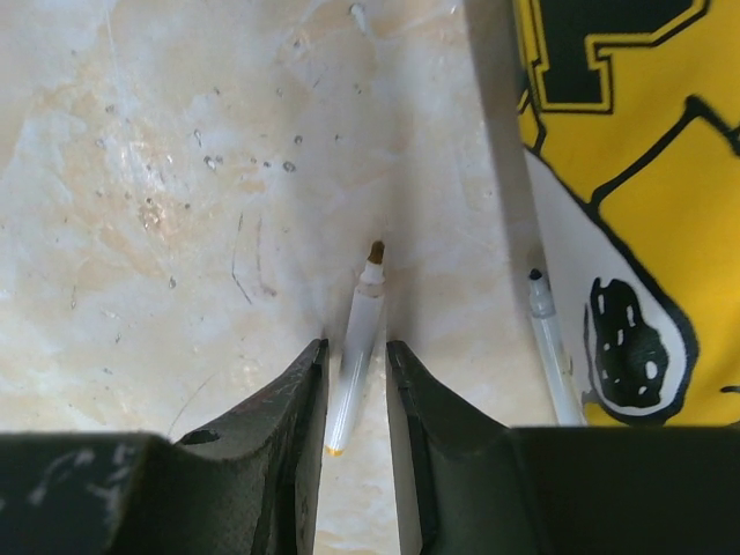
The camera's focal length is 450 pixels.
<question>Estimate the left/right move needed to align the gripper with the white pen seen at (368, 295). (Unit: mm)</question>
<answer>3 to the right</answer>
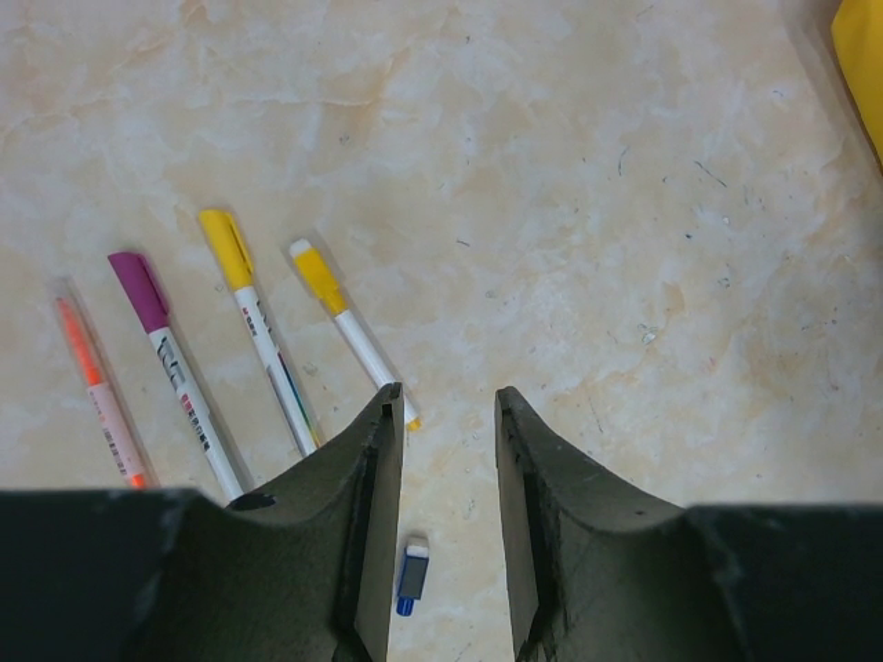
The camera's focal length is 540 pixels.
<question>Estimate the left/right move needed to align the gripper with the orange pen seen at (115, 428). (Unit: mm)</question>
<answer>165 to the left</answer>
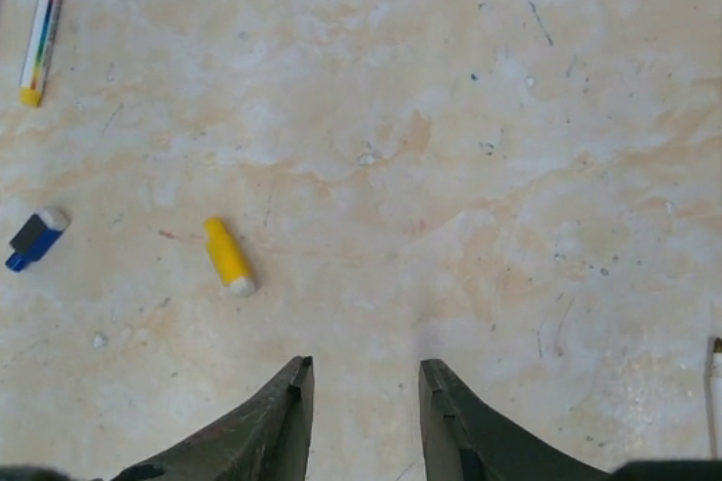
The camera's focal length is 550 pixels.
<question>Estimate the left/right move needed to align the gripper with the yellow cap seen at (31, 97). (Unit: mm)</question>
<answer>189 to the left</answer>
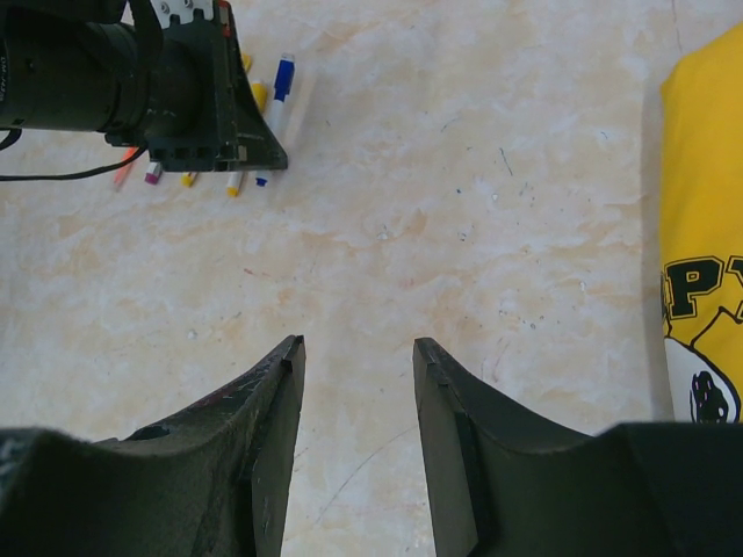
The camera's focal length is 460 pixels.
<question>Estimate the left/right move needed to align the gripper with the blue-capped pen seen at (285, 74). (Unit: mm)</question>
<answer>66 to the left</answer>
